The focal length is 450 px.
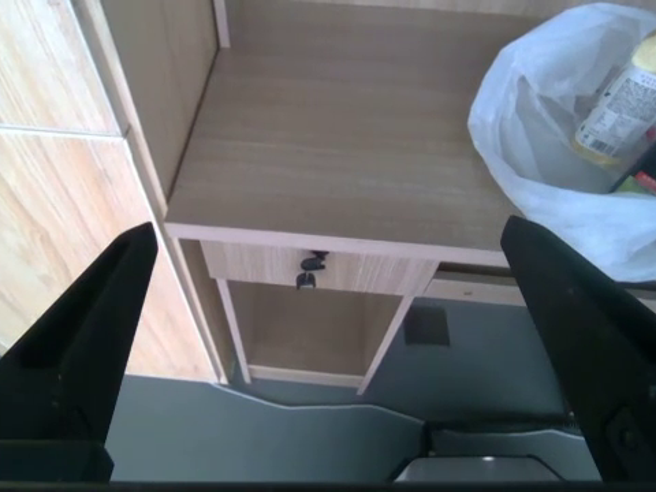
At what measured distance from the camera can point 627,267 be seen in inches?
18.38

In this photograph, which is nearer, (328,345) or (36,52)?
(36,52)

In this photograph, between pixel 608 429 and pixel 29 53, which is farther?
pixel 29 53

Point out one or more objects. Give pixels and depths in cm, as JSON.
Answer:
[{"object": "bag", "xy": [559, 151], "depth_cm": 58.5}]

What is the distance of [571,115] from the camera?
62.6cm

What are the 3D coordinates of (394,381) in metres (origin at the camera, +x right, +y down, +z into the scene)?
(0.158, 0.338, 1.133)

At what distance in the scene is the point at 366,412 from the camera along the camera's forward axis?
1.089 meters

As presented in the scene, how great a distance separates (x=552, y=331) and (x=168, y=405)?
43.35 inches

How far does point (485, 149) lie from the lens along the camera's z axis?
521 mm

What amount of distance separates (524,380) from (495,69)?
865 mm

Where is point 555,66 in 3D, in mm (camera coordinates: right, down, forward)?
(284, -227, 604)

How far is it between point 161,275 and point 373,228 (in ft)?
0.974

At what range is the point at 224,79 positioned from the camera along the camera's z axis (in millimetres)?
610

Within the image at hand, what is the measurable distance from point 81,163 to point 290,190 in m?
0.217

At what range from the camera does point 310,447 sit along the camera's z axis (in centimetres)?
103.2

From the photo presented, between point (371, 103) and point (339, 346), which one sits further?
point (339, 346)

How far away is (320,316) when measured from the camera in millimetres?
1073

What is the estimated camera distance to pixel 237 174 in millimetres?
517
